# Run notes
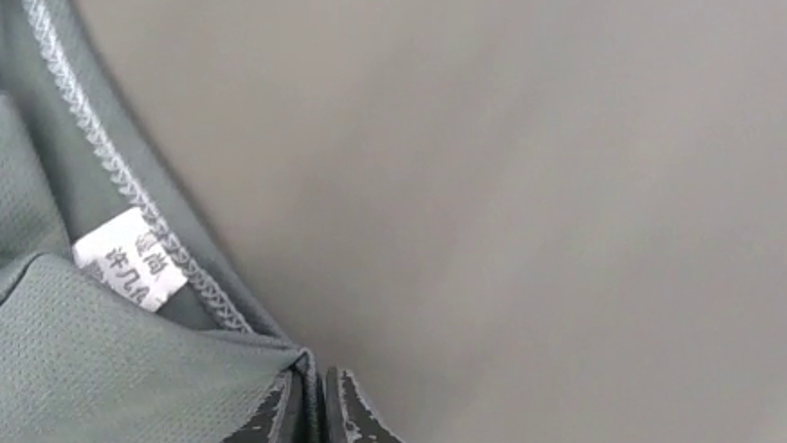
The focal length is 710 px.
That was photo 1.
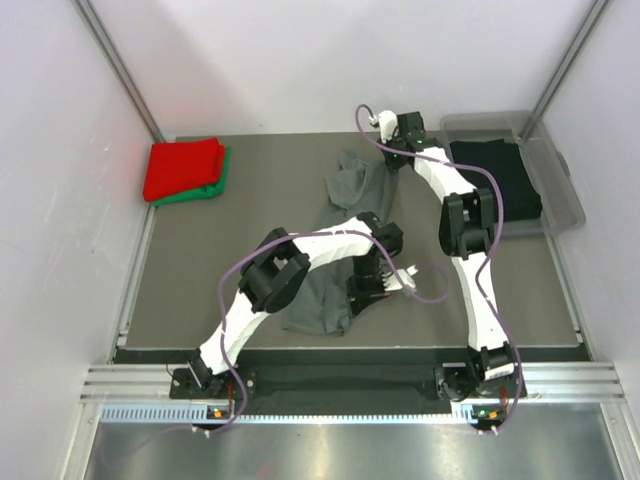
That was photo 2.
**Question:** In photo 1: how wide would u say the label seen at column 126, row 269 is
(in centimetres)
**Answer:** Side to side, the width of the label seen at column 126, row 269 is about 1.5 cm.

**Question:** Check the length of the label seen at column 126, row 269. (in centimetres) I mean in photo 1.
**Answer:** Based on the photo, the length of the label seen at column 126, row 269 is estimated at 2.2 cm.

